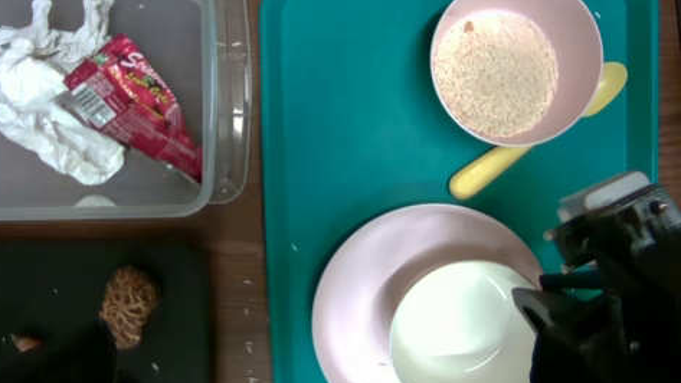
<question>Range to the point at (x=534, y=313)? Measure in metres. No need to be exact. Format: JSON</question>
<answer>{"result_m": 0.30}</answer>
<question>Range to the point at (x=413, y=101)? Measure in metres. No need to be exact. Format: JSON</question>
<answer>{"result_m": 0.37}</answer>
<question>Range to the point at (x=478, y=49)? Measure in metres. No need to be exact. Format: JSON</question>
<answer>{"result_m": 0.36}</answer>
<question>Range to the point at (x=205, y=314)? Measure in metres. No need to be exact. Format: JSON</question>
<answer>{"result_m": 0.38}</answer>
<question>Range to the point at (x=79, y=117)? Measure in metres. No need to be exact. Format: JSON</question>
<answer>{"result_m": 0.33}</answer>
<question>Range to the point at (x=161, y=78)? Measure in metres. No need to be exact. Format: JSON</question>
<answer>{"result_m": 0.36}</answer>
